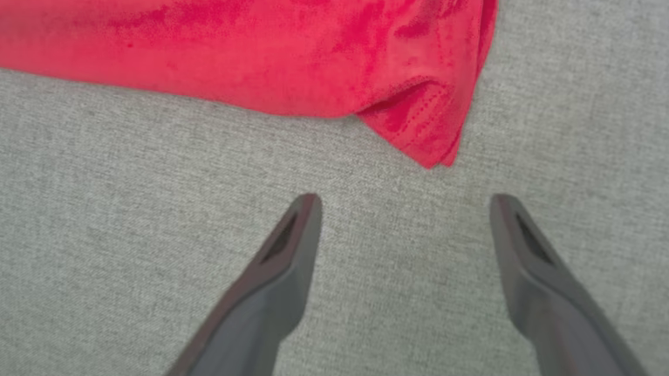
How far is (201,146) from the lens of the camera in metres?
0.173

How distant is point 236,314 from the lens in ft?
0.242

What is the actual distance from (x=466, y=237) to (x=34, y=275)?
0.175 m

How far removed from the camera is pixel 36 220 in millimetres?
188

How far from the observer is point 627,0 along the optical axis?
0.491ft

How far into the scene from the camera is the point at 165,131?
176 millimetres

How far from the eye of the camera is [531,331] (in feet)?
0.254

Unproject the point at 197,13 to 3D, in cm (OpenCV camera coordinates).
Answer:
(-5.0, -6.5, 16.6)

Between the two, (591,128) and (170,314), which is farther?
(170,314)

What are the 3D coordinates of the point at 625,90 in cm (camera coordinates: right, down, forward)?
(11.1, -3.8, 14.8)

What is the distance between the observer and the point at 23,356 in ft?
0.642

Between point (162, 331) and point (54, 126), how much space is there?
3.66 inches

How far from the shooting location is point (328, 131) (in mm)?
164

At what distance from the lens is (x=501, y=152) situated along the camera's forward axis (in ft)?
0.504

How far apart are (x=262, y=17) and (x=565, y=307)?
142 mm

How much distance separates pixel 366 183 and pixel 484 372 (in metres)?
0.085

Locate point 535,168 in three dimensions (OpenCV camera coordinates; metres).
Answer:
(0.076, -0.007, 0.151)

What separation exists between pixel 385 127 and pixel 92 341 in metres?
0.147

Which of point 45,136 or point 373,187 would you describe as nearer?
point 373,187

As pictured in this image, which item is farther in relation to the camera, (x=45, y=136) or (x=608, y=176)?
(x=45, y=136)

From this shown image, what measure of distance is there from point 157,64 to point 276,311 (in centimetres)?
12.8
